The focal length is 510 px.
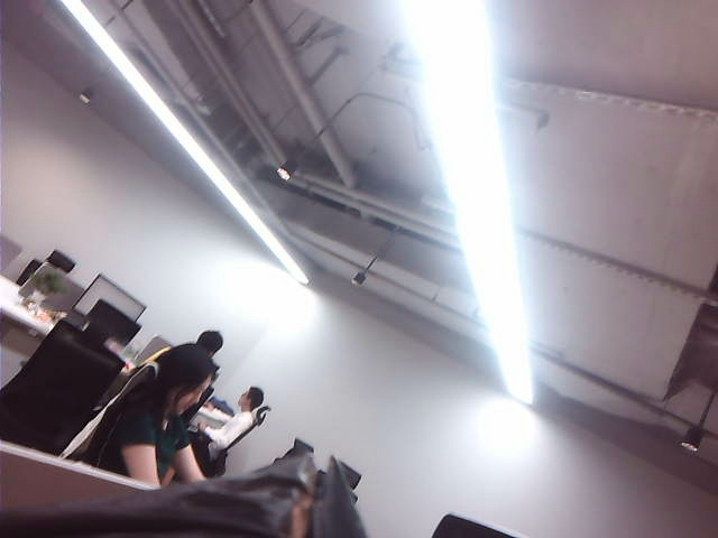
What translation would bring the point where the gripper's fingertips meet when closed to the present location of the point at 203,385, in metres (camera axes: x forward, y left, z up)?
(1.884, 0.630, -0.406)

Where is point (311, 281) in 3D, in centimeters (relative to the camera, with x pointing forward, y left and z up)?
(640.8, 72.3, -14.4)

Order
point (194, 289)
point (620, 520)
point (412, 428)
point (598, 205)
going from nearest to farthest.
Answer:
point (598, 205) → point (620, 520) → point (412, 428) → point (194, 289)

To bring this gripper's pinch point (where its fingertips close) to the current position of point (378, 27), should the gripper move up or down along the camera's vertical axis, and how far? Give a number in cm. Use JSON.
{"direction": "up", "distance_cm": 109.5}

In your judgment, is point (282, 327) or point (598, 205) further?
point (282, 327)

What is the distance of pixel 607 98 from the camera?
1.819m

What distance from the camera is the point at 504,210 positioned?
2651mm

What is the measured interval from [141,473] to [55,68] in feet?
16.649

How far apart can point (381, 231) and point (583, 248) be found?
2961 millimetres

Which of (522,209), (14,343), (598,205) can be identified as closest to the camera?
(598,205)

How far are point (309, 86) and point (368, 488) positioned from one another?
3583 millimetres

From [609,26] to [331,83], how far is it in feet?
8.990

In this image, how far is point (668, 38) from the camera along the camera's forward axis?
155.6 cm

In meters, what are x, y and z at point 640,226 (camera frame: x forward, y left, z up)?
(2.349, -1.244, 0.200)

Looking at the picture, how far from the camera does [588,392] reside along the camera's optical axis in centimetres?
442.4

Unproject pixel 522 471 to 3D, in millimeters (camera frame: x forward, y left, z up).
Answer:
(4504, -1351, -1769)

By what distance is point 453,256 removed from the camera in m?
5.044

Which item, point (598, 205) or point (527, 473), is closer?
point (598, 205)

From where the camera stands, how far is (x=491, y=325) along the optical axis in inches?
159.54

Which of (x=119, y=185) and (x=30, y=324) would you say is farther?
(x=119, y=185)

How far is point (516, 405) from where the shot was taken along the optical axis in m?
4.889

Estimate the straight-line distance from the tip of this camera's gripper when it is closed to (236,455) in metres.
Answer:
5.527

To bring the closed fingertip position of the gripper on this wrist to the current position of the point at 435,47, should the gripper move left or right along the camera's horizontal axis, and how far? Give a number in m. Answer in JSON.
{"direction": "right", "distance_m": 0.268}

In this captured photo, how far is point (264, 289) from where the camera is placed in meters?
6.361

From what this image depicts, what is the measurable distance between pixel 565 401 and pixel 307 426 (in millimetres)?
2513

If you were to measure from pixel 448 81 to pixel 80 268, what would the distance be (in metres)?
4.346

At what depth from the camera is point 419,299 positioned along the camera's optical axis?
5023mm
